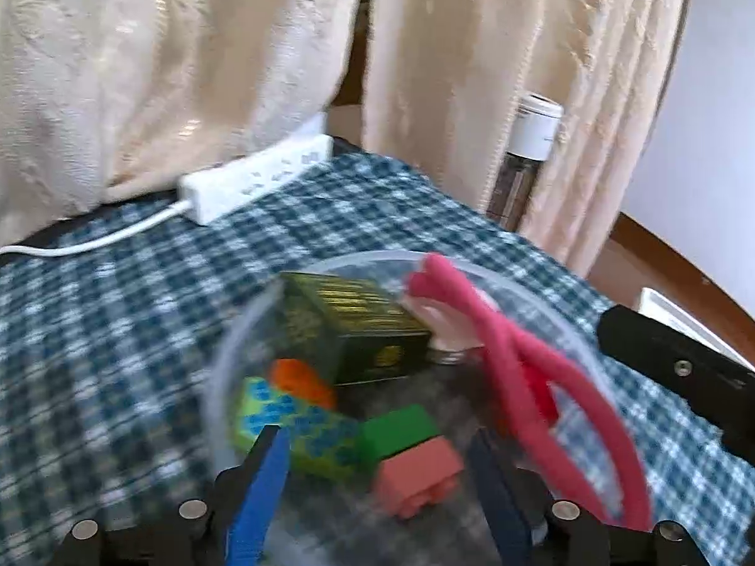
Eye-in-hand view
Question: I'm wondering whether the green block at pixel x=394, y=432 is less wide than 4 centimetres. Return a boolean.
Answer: true

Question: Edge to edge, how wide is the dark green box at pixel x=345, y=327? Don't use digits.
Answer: eight centimetres

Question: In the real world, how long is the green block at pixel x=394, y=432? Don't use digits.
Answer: four centimetres

